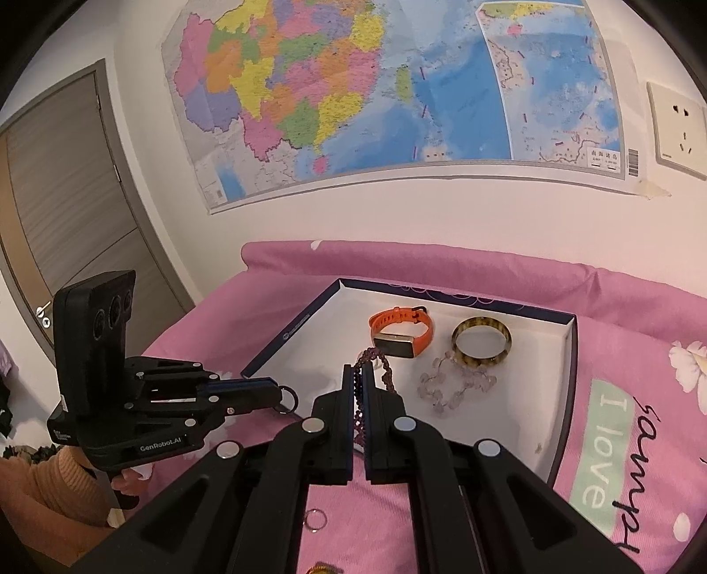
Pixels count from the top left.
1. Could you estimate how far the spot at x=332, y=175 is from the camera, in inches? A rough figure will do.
15in
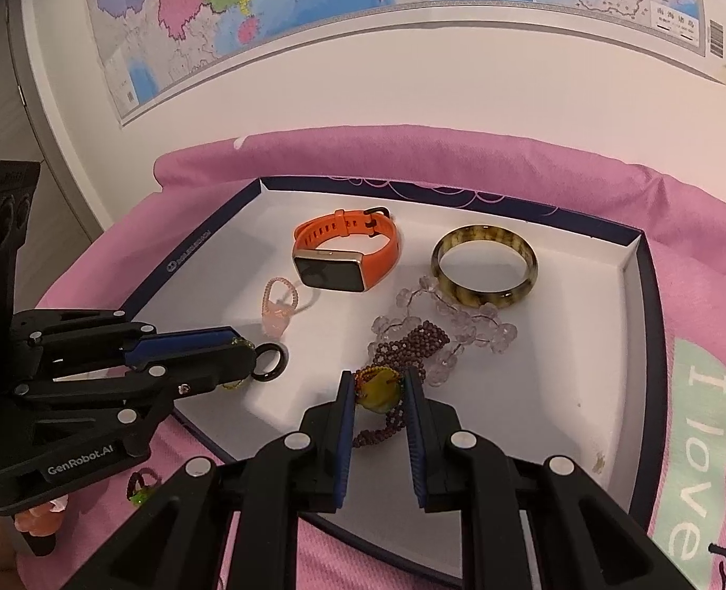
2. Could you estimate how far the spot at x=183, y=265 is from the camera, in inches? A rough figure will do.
9in
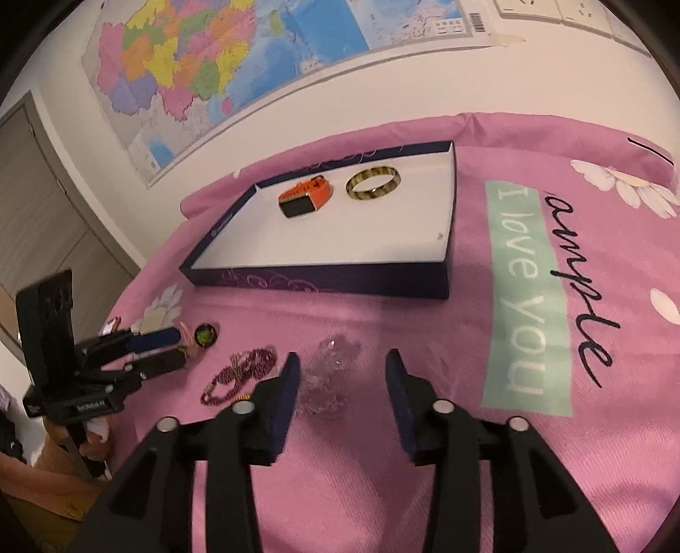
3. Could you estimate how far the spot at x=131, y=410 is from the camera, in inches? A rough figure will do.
8in
